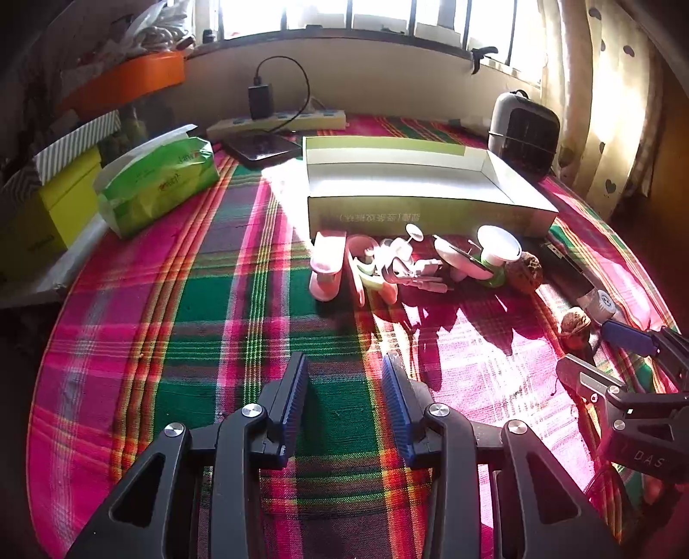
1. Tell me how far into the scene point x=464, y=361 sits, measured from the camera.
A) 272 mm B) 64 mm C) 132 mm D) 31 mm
C
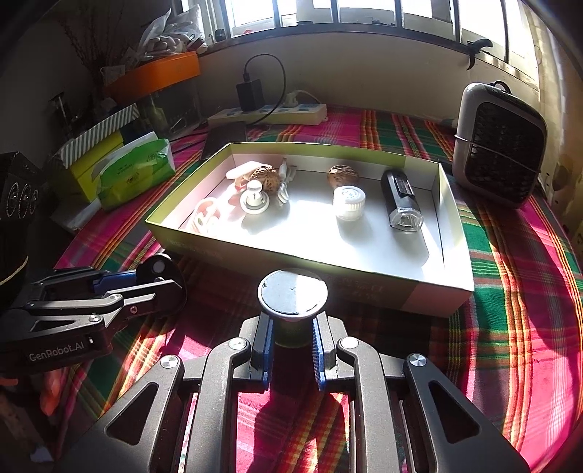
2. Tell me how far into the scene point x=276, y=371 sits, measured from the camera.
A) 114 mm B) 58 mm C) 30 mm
A
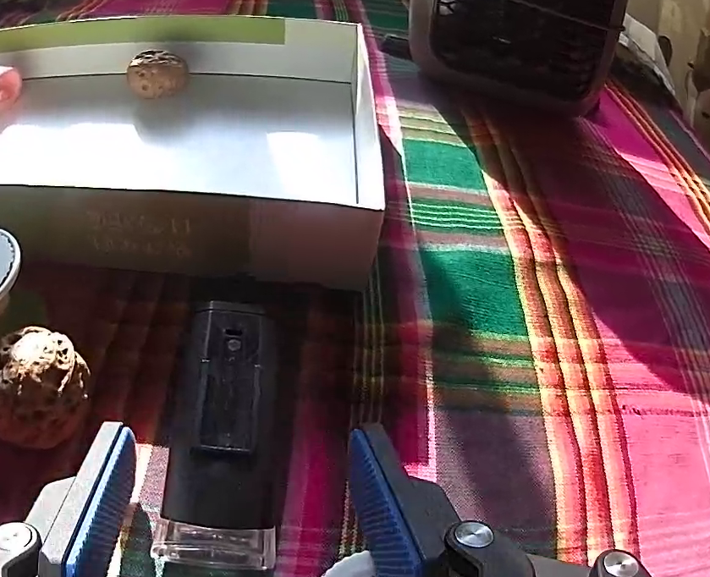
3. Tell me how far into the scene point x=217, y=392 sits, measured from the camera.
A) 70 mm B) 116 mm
B
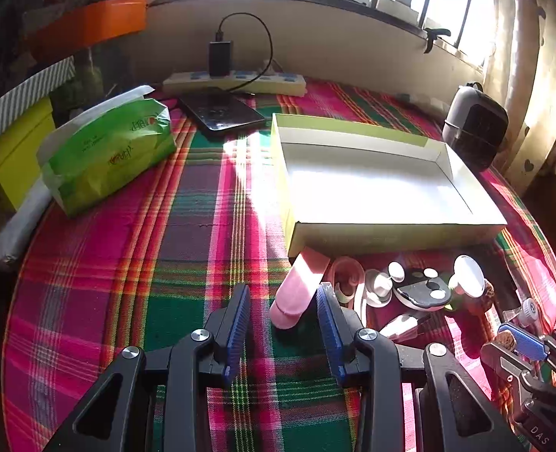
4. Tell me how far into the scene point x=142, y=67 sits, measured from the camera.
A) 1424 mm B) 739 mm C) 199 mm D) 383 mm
D
